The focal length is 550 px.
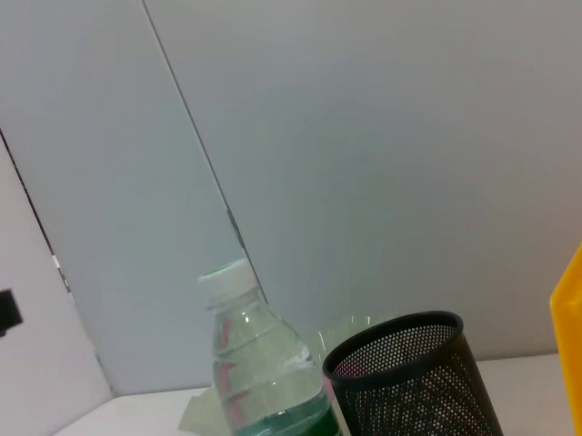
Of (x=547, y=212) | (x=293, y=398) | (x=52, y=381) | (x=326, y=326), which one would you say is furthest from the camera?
(x=52, y=381)

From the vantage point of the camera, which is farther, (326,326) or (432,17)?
(326,326)

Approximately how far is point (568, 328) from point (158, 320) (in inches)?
24.48

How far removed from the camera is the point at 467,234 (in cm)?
47.1

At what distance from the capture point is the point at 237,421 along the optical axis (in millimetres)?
301

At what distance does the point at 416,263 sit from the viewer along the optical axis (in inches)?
19.96

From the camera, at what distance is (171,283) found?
28.42 inches

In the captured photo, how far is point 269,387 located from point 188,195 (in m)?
0.39

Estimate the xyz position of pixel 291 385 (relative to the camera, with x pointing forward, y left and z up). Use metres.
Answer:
(0.299, 0.003, -0.090)

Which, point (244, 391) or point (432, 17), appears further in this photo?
point (432, 17)

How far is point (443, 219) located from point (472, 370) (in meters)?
0.20

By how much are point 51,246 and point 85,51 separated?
0.33m

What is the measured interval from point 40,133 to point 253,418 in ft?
2.12

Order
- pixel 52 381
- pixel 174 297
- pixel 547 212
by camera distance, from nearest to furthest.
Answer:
pixel 547 212 < pixel 174 297 < pixel 52 381

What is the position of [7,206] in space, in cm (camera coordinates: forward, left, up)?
(84.1, 43.8, 1.9)

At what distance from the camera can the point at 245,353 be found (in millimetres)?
301

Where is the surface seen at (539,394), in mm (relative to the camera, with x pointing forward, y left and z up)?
(405, -176, -128)

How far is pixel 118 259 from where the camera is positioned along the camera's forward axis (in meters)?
0.77

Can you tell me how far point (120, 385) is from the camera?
866mm

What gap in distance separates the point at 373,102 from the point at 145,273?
41.9cm

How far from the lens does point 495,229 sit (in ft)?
1.50

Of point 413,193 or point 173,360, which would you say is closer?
point 413,193

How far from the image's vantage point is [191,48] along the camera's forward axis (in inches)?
23.05
